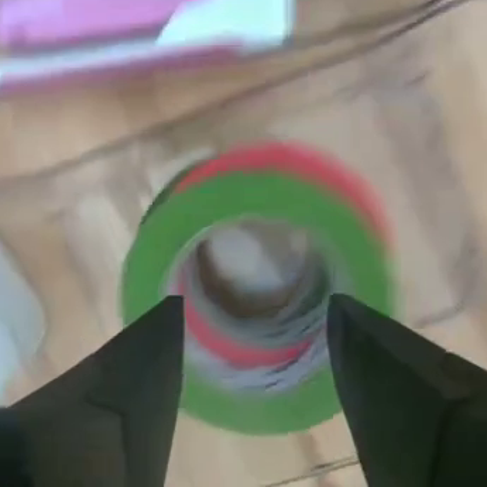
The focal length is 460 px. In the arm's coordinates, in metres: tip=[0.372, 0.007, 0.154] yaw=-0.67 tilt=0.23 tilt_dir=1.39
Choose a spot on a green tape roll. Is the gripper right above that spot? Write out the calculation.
Green tape roll: pixel (237, 196)
Where the gripper would land: (265, 225)
Gap right in the picture ≈ -0.011 m
Gap up in the picture ≈ 0.022 m
Picture right, in the arm's axes = (cos(yaw), sin(yaw)) = (cos(-0.67), sin(-0.67)) = (0.784, -0.621)
Picture up, in the arm's axes = (-sin(yaw), cos(yaw)) = (0.621, 0.784)
Move = gap right · picture right + gap up · picture up = -0.011 · (0.784, -0.621) + 0.022 · (0.621, 0.784) = (0.005, 0.024) m
Target = tip + move = (0.372, 0.007) + (0.005, 0.024) = (0.377, 0.031) m
Length of the move = √(0.005² + 0.024²) = 0.025 m
Lined up (within 0.02 m)? 0.025 ≥ 0.02, so no
